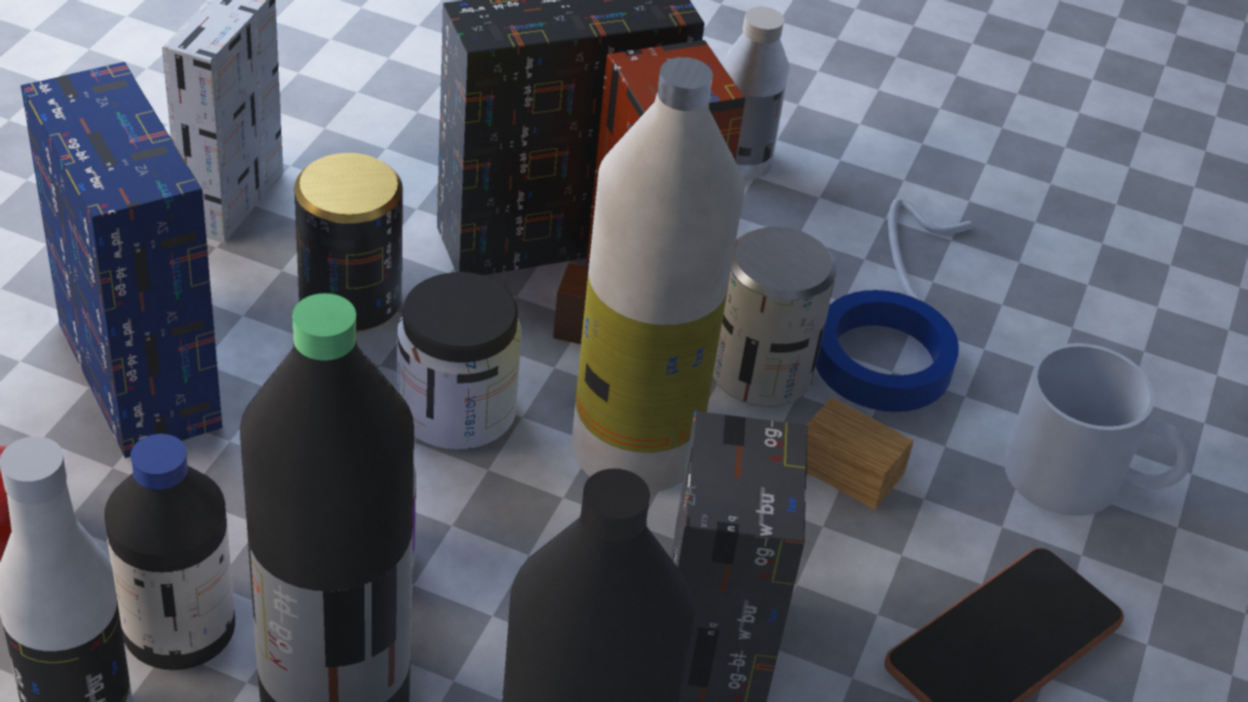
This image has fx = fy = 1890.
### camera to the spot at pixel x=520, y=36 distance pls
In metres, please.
1.274

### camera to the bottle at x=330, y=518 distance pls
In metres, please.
0.944

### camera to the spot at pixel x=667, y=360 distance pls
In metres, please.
1.175

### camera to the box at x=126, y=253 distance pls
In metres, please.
1.128

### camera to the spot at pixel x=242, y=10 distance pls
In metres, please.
1.334

